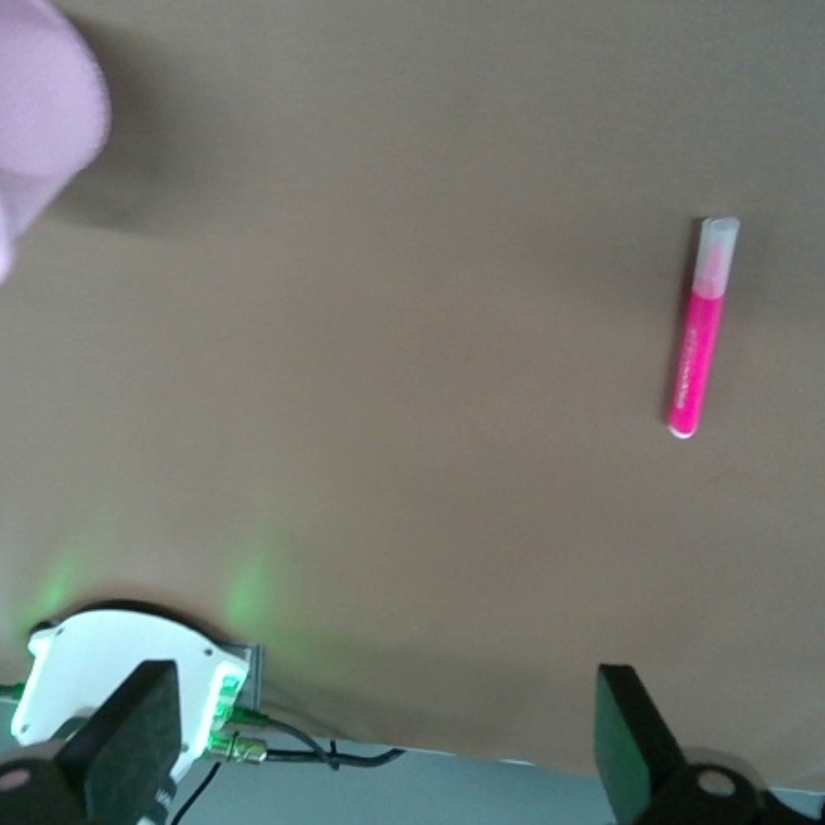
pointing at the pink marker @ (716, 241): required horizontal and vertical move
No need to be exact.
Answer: 14cm to the right, 14cm up
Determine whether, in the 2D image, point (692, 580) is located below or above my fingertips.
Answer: above
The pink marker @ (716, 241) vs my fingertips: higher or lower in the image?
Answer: higher
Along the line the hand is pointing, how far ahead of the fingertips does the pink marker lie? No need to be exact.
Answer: 16cm
